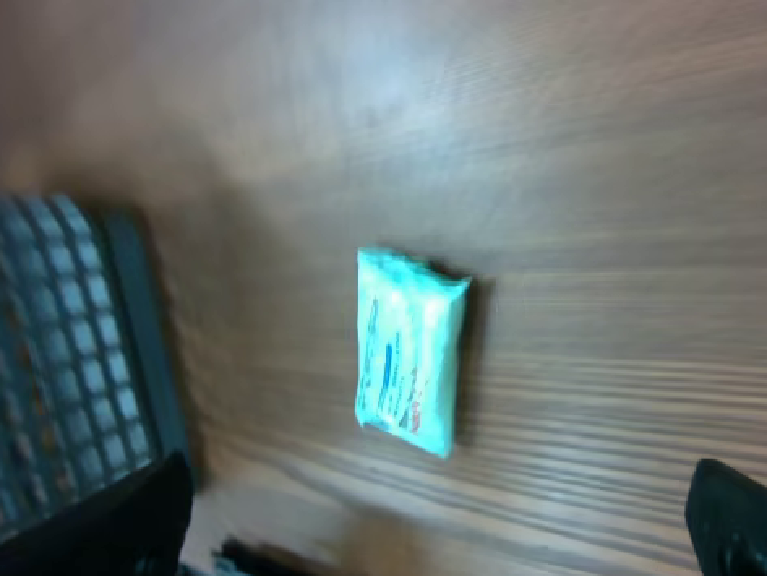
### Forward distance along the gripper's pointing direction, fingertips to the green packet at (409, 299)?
0.210 metres

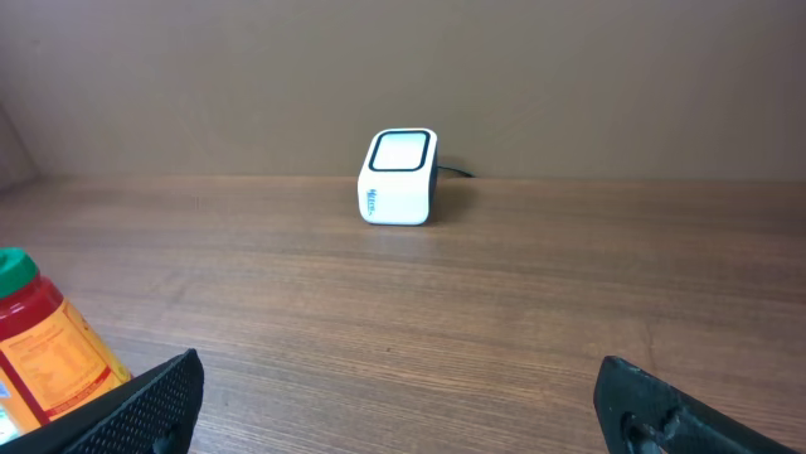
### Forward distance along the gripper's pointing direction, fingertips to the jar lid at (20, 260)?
0.119 metres

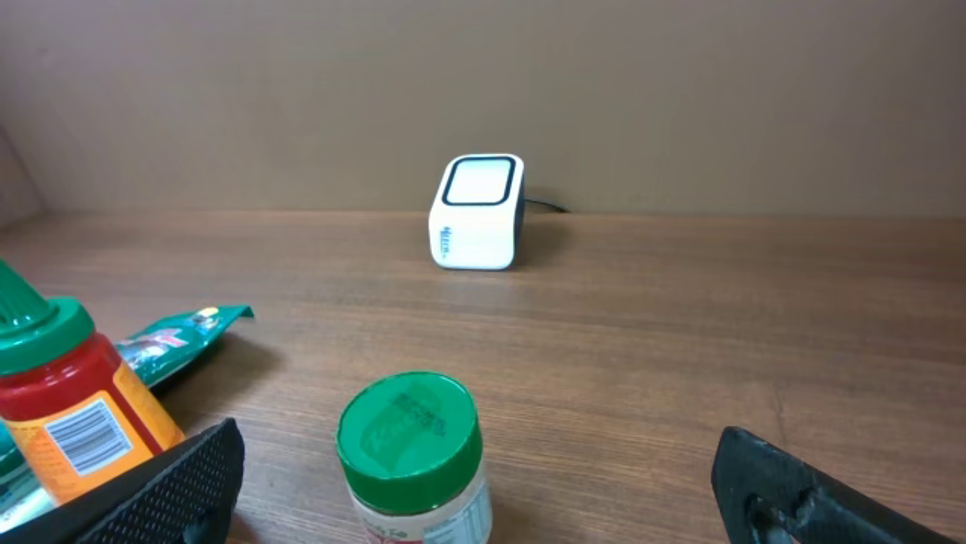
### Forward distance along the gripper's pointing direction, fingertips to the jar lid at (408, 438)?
0.092 metres

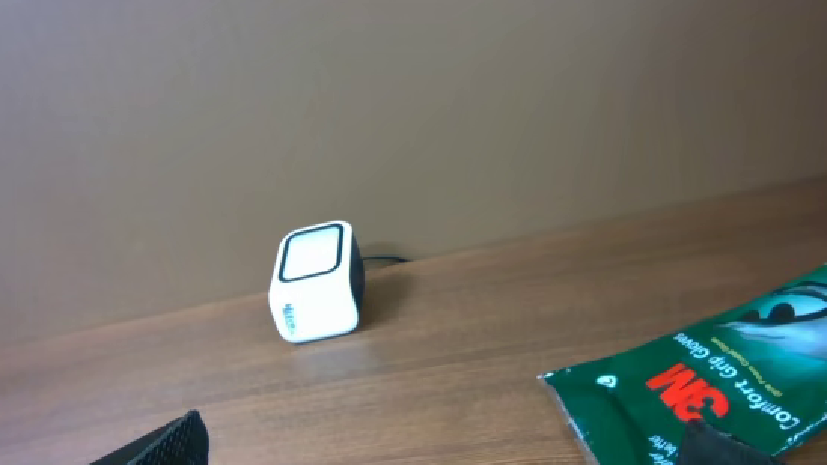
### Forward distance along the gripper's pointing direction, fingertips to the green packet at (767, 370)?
0.177 metres

